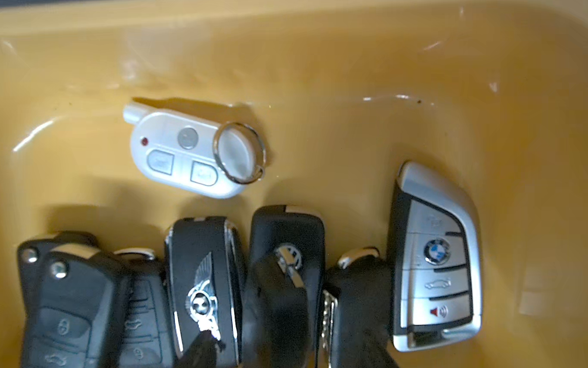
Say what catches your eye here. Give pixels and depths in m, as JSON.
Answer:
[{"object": "white remote", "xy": [193, 155], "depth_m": 0.120}, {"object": "black car key", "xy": [273, 320], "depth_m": 0.090}, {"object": "silver key", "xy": [435, 257], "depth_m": 0.119}]

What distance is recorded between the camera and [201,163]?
0.395 ft

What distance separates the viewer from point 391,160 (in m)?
0.13

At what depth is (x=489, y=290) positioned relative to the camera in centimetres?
12.5

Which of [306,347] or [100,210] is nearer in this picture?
[306,347]

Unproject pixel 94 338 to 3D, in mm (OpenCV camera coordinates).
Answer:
(-79, 57, 116)

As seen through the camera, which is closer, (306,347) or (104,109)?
(306,347)

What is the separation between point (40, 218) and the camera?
0.14m

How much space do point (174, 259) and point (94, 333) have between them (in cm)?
3.9

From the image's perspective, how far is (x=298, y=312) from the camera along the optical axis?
0.303 ft

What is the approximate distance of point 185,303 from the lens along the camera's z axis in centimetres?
12.3

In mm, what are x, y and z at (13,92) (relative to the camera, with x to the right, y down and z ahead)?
(-97, -30, 100)

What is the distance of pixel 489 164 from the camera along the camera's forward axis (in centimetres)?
11.5

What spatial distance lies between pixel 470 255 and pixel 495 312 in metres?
0.03

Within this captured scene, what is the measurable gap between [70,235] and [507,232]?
18.4cm

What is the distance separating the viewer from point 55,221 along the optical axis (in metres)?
0.14
